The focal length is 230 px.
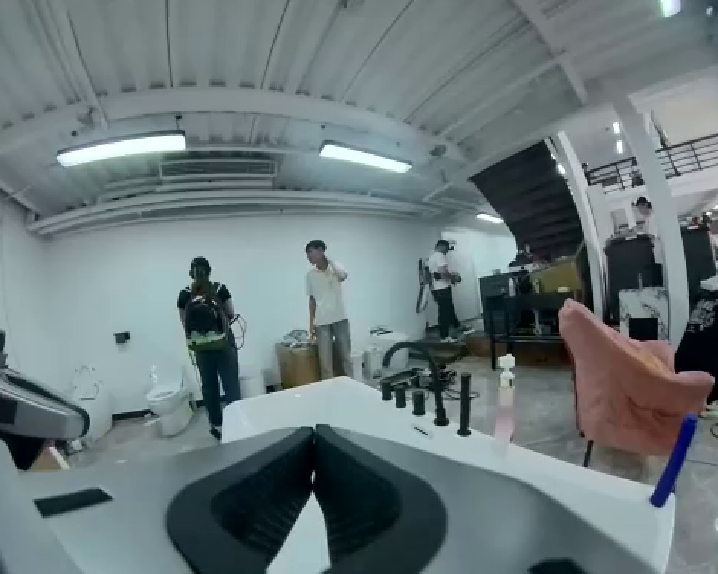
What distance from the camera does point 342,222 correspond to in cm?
380.4

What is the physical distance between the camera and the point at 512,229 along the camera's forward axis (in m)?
3.934

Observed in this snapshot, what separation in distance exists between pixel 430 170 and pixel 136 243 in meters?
4.399

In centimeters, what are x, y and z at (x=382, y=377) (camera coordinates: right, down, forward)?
(33.7, 119.1, 291.6)

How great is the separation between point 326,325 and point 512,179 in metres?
3.535

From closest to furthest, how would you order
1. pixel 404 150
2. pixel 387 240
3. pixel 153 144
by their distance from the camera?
pixel 153 144
pixel 404 150
pixel 387 240

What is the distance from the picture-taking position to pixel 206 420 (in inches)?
73.83

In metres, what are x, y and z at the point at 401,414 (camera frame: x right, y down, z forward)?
(0.177, 0.489, 0.819)

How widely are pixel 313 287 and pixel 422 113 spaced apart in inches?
89.86

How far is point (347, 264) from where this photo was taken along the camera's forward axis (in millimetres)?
3722

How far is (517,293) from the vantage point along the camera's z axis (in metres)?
2.769

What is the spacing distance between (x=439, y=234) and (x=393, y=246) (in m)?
1.376

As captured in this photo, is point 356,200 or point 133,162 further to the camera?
point 356,200

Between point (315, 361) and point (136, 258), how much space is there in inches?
107.06

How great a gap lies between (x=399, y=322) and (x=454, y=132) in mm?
3008

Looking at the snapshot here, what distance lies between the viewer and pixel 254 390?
2073mm

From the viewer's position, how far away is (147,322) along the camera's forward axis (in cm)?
214.9

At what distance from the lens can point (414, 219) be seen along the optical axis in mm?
4679

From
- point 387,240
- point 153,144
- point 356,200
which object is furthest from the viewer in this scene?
point 387,240

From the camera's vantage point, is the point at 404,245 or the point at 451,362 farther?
the point at 404,245

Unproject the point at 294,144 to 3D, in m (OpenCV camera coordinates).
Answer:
(-0.696, -1.683, 2.430)

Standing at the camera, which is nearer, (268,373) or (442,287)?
(268,373)

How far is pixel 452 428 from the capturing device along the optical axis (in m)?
0.658
